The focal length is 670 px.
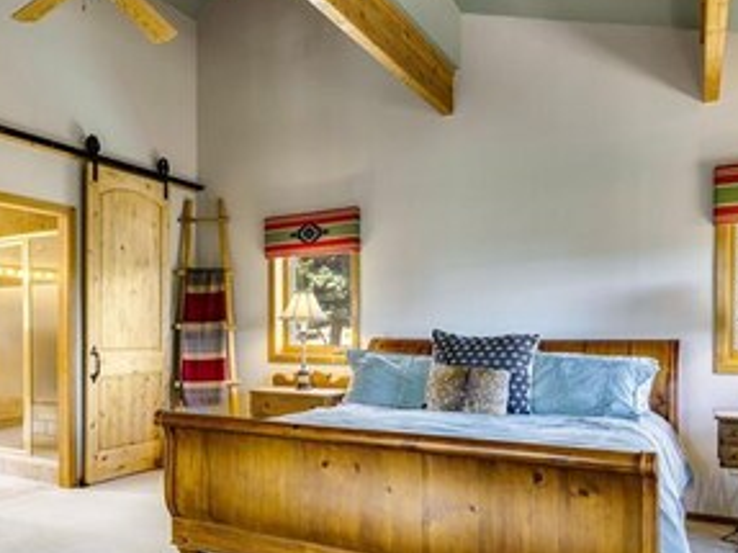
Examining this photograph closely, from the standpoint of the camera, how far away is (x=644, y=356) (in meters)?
4.40

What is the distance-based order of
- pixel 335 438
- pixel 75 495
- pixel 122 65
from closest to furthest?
pixel 335 438 → pixel 75 495 → pixel 122 65

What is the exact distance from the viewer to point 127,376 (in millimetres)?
5141

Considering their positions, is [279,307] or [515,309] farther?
[279,307]

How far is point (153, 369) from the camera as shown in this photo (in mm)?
5415

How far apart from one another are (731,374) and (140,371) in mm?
4164

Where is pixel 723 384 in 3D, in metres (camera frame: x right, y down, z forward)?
(2.09, 0.68, 4.28)

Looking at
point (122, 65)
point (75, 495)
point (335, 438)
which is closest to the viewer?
point (335, 438)

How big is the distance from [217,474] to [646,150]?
3.35m

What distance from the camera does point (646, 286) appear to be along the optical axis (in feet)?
14.7

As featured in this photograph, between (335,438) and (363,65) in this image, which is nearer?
(335,438)

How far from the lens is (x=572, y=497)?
2.33 metres

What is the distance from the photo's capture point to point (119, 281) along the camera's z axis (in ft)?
16.8

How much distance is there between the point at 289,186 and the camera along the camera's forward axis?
5.66 m

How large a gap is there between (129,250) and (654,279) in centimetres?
378

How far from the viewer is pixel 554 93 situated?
4.82 m

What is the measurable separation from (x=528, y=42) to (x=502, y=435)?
3054 millimetres

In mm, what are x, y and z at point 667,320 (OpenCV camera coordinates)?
(1805, 303, 4420)

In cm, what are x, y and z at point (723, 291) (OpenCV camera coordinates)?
(207, 13, 433)

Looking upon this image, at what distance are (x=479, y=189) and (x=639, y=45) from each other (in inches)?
49.9

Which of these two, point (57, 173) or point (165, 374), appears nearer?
point (57, 173)

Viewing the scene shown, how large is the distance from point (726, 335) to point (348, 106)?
308cm

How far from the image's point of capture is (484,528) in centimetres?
246
